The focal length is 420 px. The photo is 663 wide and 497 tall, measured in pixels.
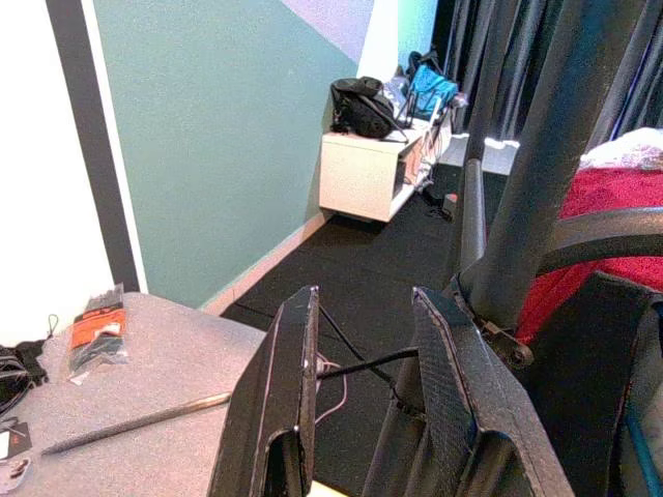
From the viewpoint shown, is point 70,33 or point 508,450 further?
point 70,33

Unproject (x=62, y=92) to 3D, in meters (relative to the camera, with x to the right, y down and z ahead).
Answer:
(-0.510, -0.283, 0.788)

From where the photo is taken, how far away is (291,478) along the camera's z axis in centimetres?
6.7

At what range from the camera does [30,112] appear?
74.8cm

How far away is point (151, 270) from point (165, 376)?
1.385ft

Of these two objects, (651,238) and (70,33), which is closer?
(651,238)

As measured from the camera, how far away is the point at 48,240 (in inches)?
32.78

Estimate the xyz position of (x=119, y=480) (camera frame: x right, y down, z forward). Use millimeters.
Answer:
(-301, 342, 588)

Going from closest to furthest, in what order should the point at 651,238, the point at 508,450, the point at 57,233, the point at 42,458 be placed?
the point at 508,450
the point at 651,238
the point at 42,458
the point at 57,233

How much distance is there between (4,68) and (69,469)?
64.9 centimetres

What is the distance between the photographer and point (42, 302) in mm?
858

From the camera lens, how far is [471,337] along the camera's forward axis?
81mm

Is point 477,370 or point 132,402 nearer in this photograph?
point 477,370

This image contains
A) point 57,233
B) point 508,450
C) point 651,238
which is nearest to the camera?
point 508,450

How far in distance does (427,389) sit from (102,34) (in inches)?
38.34

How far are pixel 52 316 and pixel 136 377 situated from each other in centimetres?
28.8

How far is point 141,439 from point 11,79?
25.20 inches

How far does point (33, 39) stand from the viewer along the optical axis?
2.378 feet

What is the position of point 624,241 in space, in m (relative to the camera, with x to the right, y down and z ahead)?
(0.066, 0.000, 0.093)

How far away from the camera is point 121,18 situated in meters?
0.841

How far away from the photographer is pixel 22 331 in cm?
83.9

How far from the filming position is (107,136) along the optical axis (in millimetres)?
886

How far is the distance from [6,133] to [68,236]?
0.762 ft
